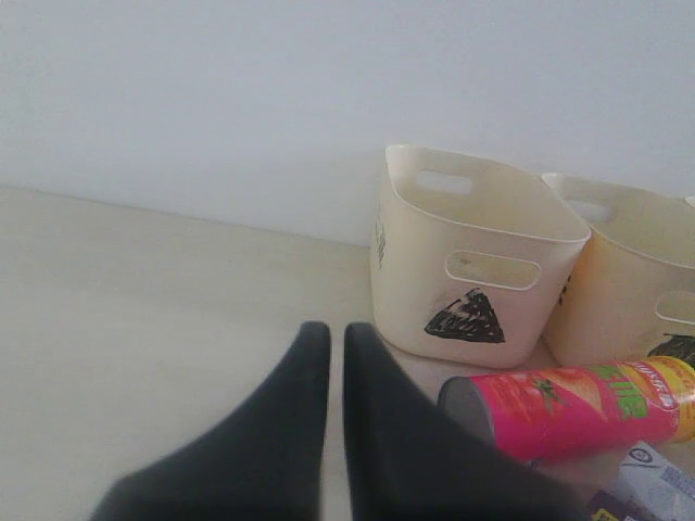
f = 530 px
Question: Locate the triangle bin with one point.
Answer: column 467, row 261

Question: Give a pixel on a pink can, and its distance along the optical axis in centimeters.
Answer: column 565, row 406, 37.4 centimeters

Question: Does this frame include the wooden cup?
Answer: No.

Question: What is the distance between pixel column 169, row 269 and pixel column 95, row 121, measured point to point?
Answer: Approximately 21.4 centimeters.

